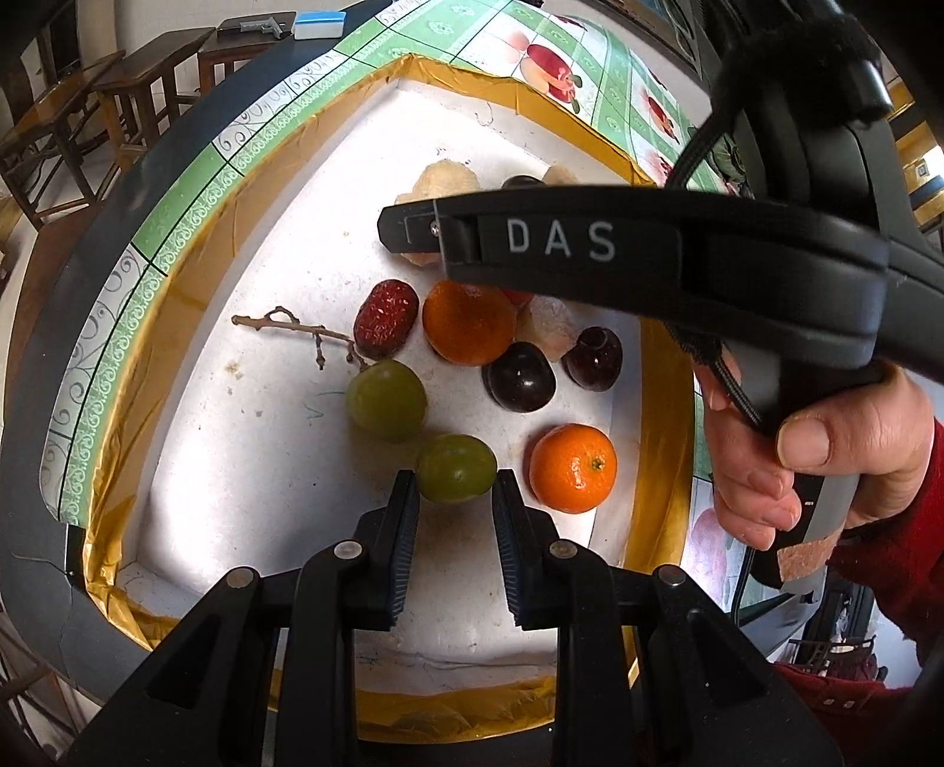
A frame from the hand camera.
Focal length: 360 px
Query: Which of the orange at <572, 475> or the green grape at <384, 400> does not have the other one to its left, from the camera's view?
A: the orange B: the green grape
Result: B
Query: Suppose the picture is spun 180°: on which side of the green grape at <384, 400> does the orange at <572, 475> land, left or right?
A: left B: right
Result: A
